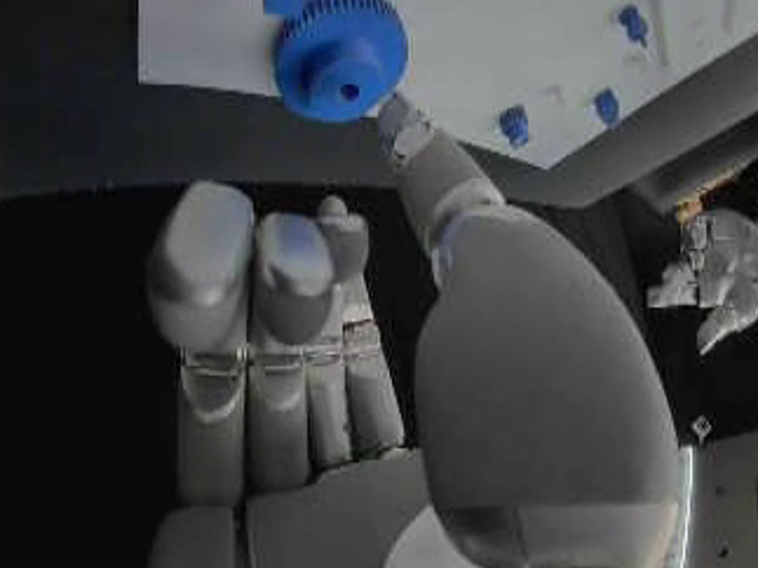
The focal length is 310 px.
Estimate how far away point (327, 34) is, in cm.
10.7
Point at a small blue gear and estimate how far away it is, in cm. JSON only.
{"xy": [346, 50], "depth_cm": 11.0}
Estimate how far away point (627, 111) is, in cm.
26.4
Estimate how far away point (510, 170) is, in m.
0.345
